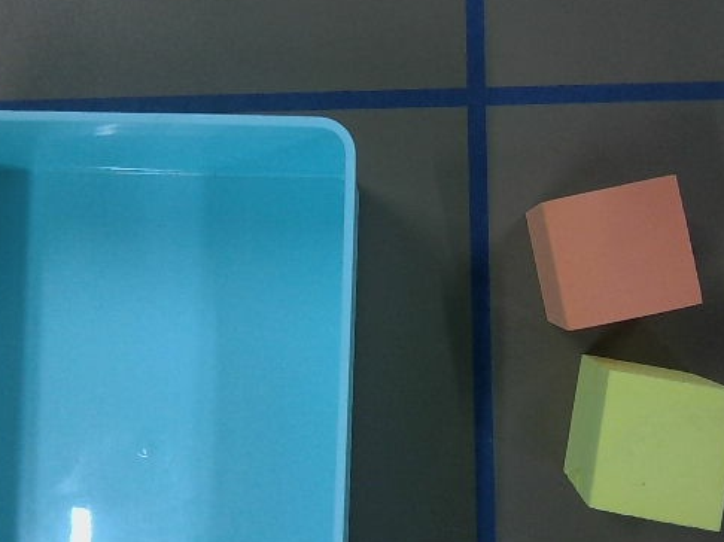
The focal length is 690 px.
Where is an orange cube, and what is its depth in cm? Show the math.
Position in the image: (610, 247)
Edge pixels: (600, 191), (626, 318)
Apparent size = √((626 − 600)² + (318 − 191)²) = 130 px
Actual size ≈ 6.0 cm
Distance = focal length × actual size / apparent size = 690 × 6.0 / 130 = 31.8 cm
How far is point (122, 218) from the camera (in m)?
0.382
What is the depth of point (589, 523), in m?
0.375
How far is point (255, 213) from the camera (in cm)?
38.1
